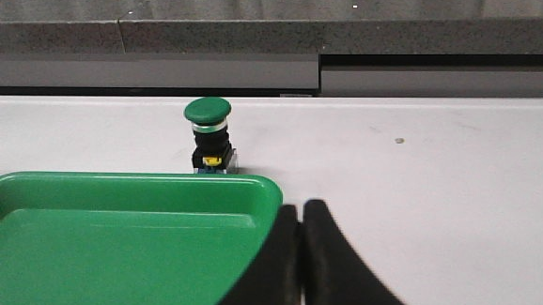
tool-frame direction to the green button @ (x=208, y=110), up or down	down
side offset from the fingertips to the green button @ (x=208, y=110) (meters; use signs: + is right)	-0.078
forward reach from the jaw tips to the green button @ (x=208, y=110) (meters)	0.254
